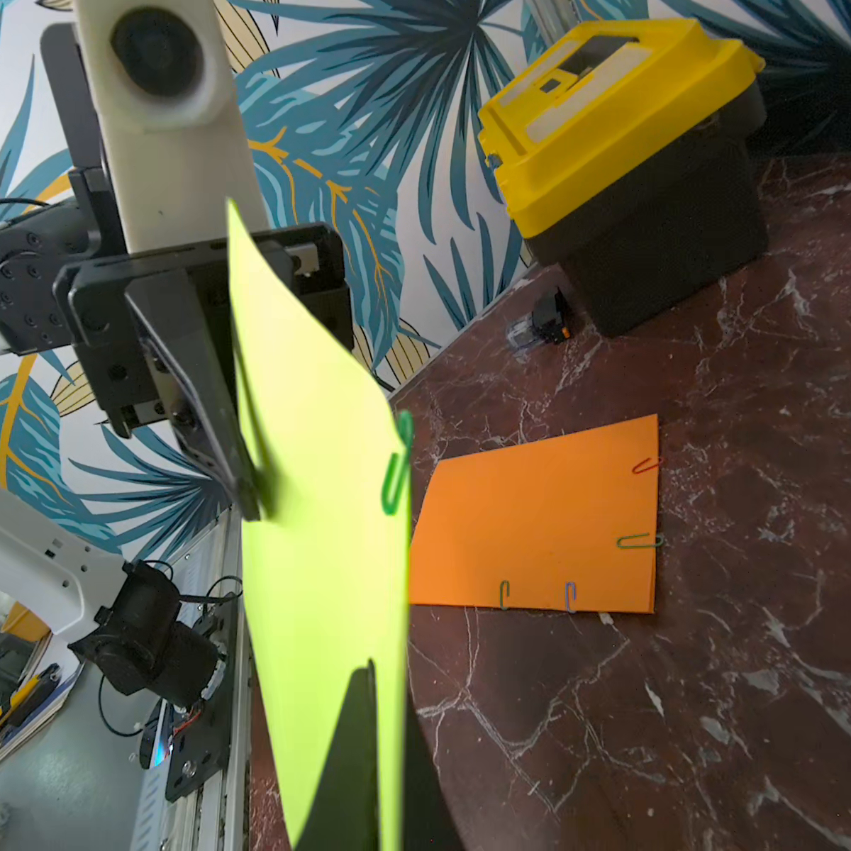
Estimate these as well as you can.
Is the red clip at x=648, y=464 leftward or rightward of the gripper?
right
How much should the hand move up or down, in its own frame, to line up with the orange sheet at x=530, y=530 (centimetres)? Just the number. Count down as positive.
15.0
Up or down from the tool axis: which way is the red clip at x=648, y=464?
down
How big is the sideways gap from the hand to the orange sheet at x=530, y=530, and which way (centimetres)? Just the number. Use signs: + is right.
12.0
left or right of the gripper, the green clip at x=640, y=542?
right
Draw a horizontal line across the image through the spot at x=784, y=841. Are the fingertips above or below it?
above
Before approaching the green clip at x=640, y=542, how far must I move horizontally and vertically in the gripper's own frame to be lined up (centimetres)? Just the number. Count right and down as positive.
(17.1, 11.6)
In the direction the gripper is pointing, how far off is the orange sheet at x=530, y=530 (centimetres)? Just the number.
23.4
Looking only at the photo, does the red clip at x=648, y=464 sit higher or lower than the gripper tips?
higher
